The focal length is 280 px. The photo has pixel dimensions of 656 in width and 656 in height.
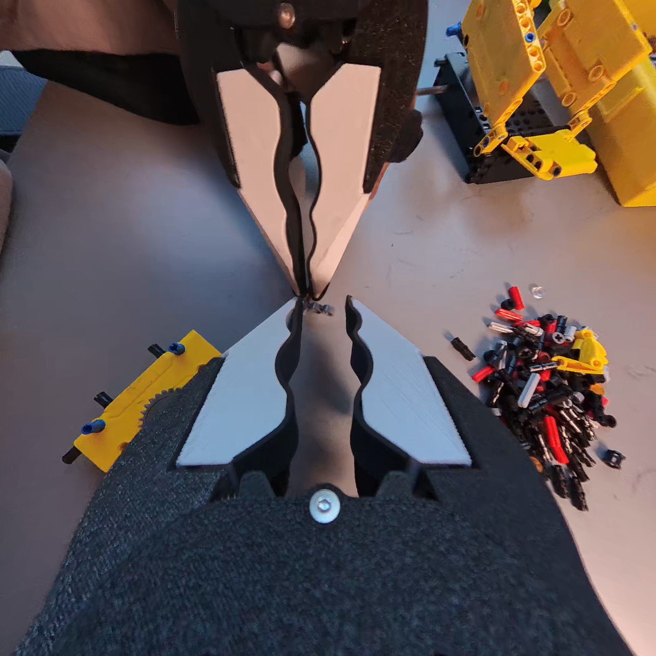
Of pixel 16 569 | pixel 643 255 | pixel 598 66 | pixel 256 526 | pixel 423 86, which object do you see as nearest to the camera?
pixel 256 526

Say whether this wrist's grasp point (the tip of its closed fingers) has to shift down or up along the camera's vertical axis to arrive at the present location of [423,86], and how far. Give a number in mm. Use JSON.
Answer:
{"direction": "up", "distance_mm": 195}

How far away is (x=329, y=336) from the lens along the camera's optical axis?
168 millimetres

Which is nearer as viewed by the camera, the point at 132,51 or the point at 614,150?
the point at 132,51

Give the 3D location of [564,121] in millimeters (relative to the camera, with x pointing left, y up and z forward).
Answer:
(-205, 179, 239)

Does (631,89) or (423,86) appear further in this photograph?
(423,86)

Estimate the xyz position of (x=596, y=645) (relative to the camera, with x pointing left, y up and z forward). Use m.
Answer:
(-0.038, -0.046, 0.040)

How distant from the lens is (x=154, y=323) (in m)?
0.162

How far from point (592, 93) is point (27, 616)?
413mm

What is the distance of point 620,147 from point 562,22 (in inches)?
3.66

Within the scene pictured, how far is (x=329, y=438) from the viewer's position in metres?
0.151

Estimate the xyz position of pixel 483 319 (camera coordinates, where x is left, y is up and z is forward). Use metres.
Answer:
(-0.101, 0.005, 0.179)

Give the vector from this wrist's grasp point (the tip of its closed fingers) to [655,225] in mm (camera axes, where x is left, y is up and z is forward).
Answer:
(-252, 64, 59)

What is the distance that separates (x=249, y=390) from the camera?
0.081m

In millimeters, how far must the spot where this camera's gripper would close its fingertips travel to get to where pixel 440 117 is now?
201

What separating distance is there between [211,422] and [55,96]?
0.291 meters

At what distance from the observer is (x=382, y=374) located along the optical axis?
0.087 m

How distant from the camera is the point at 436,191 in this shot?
206 mm

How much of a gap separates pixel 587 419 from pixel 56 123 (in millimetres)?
397

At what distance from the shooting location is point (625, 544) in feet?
0.479

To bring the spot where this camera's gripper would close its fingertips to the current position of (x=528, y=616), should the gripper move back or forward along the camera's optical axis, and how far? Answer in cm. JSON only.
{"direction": "back", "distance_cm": 11.3}

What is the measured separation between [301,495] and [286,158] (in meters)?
0.166

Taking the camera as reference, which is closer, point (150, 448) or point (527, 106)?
point (150, 448)

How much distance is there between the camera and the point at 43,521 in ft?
0.428

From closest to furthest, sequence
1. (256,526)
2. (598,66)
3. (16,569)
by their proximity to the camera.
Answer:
(256,526) < (16,569) < (598,66)

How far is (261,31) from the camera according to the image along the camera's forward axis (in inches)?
3.87

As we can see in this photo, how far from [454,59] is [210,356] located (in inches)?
11.08
